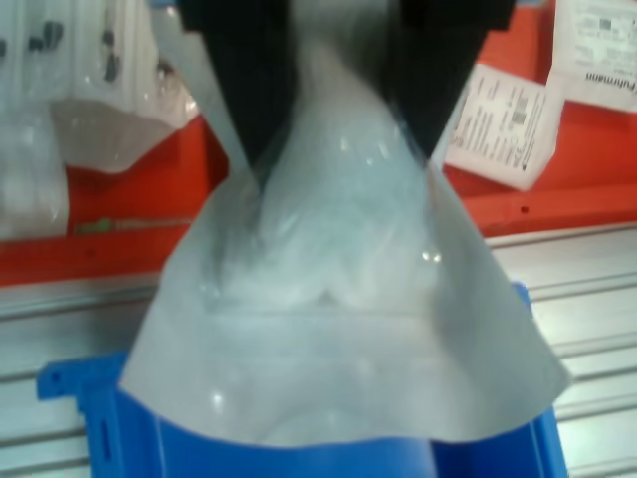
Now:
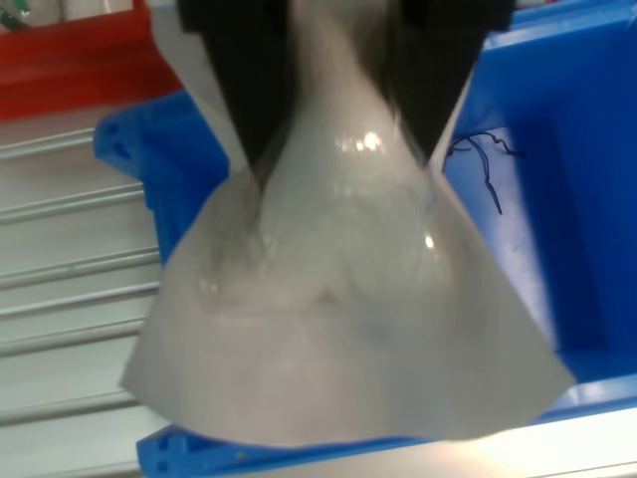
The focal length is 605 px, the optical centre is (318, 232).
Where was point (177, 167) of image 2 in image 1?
[109, 382]
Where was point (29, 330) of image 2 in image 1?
out of view
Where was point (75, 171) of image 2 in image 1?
[2, 345]
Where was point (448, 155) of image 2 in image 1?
hidden
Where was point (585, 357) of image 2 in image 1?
out of view
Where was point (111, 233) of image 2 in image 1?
[37, 408]
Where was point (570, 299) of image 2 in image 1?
out of view
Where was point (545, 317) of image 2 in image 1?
out of view
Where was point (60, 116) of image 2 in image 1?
out of view
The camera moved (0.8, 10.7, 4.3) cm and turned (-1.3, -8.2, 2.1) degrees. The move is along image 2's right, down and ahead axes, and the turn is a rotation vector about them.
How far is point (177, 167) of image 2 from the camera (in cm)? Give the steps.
Same point in image 1: (109, 382)
Lens distortion: small
Corrected for the turn = (109, 382) rotated by (1.3, 8.2, -2.1) degrees = (208, 368)
Disparity in y = 368 − 167 = 201 px
Pixels from centre = 368 − 232 = 136 px
Depth = (focal length × move down − pixels from centre × move ahead) ÷ disparity = (605 × 10.7 − 136 × 4.3) ÷ 201 = (6473.5 − 584.8) ÷ 201 = 5888.7 ÷ 201 = 29.3 cm
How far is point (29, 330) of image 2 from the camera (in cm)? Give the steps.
Same point in image 1: out of view, so can't triangulate
Depth by eye ≈ 36.5 cm
